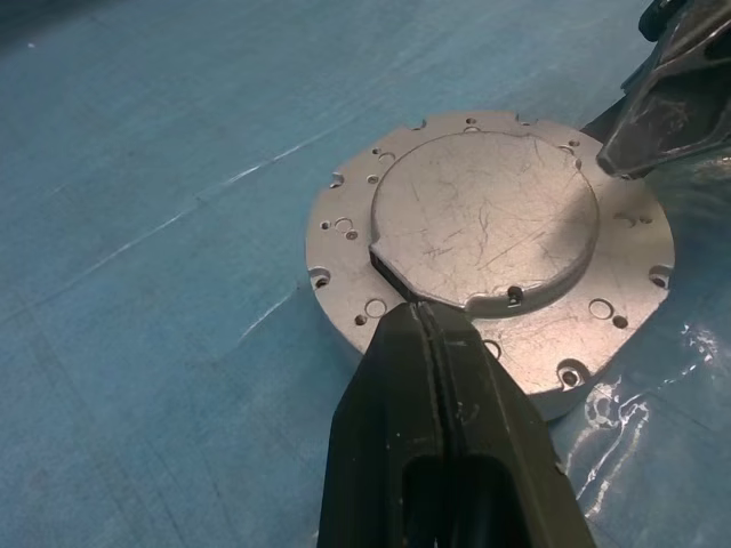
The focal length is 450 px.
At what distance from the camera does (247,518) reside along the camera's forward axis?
11.9 centimetres

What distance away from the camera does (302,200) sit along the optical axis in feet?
0.611

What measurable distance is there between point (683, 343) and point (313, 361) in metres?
0.113

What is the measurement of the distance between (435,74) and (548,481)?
0.722 feet

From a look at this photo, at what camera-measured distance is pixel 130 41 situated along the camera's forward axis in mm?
297

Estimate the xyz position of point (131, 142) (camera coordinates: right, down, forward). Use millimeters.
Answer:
(-121, -70, 228)

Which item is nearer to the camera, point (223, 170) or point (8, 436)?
point (8, 436)

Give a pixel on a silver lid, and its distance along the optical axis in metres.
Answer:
(486, 216), 0.116 metres

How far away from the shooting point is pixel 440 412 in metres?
0.062

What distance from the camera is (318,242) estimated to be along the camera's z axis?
4.98 inches

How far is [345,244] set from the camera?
0.405ft

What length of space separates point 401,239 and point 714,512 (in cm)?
10.3

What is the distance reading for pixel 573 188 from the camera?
0.120 m

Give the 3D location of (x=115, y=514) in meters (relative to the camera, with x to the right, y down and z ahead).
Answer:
(-0.069, 0.065, 0.122)

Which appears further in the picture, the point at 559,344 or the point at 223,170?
the point at 223,170

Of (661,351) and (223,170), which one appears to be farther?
(223,170)

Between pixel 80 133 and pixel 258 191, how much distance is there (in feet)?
0.412

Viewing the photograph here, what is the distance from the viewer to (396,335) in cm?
8.4
